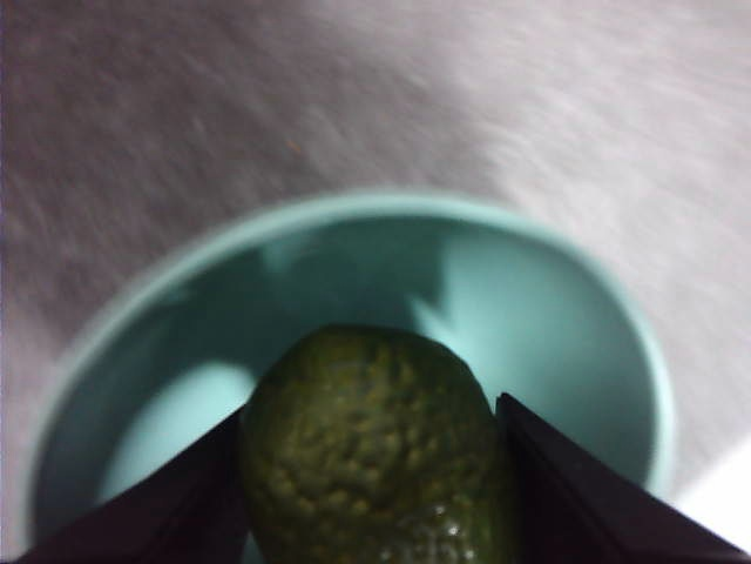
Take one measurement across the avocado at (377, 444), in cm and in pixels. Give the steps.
Actual size ≈ 4.7 cm
Edge pixels: (239, 444), (502, 444)
Size in pixels = 502 - 239 = 263 px
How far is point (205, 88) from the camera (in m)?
0.13
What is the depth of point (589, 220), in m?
0.16
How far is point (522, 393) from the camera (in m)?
0.17
